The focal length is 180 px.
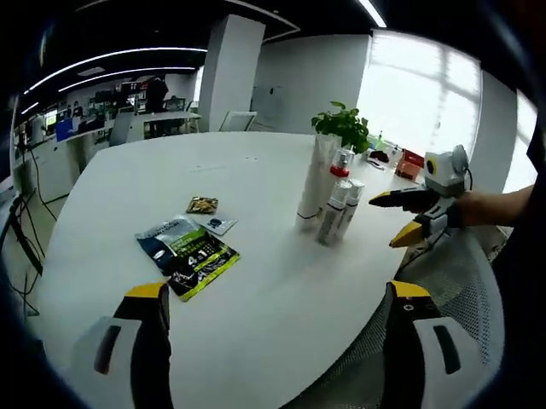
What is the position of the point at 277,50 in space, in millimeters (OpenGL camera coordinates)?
(11, 3133, -2685)

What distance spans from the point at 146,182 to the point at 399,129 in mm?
2621

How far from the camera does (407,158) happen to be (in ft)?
3.217

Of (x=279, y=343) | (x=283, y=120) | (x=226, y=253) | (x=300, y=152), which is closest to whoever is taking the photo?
(x=279, y=343)

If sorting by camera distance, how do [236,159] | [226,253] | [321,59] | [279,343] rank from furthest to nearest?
[321,59], [236,159], [226,253], [279,343]

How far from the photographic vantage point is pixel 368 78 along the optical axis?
1.879 meters

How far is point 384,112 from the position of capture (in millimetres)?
1912

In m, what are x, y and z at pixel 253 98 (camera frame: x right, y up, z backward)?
(-0.510, 2.316, -3.439)

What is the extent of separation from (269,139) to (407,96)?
2.078 meters

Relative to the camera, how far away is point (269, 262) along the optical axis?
0.907 ft

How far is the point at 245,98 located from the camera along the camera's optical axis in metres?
2.737

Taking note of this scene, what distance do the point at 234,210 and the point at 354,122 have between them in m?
0.956

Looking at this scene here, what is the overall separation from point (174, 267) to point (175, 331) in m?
0.100

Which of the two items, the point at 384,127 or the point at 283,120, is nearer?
the point at 384,127

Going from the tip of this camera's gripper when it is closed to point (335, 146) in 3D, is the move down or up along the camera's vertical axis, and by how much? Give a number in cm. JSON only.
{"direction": "up", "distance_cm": 15.4}

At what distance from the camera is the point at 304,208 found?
0.333 metres

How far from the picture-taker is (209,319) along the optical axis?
17.4cm

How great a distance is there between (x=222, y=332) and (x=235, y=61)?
323.2cm

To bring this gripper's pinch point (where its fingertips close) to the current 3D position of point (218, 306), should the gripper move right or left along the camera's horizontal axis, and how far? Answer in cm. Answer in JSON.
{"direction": "left", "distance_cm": 7.1}

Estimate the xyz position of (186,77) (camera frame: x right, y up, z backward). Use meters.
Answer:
(-3.080, 4.321, -4.409)

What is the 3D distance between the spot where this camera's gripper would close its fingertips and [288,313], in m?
0.121

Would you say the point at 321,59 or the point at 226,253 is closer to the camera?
the point at 226,253

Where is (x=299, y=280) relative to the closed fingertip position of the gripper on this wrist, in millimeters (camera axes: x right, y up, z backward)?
(37, -65, -129)

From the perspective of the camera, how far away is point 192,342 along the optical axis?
0.142 m

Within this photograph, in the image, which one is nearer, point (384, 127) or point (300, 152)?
point (300, 152)

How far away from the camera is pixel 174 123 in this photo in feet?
8.894

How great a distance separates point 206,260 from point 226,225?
93 mm
